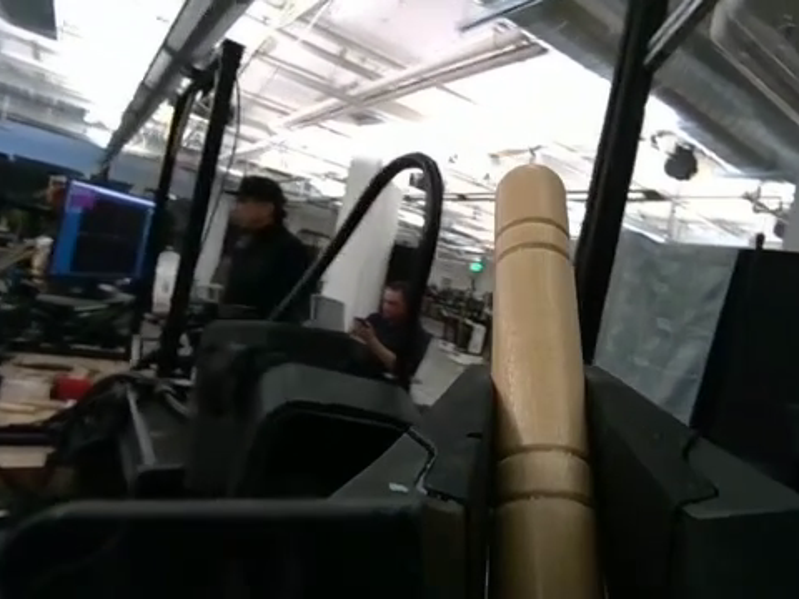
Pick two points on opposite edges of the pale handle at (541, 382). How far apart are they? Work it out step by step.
Real size ≈ 1.6 cm
Edge pixels: (493, 383), (585, 382)
Apparent size = √((585 − 493)² + (383 − 382)²) = 92 px
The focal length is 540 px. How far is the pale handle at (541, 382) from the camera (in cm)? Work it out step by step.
Distance = focal length × real size / apparent size = 540 × 1.6 / 92 = 9.4 cm
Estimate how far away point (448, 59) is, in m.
3.937
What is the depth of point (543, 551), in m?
0.080
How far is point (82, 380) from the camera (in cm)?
164.9
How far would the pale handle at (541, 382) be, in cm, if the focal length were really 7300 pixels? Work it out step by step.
Distance = focal length × real size / apparent size = 7300 × 1.6 / 92 = 127.0 cm
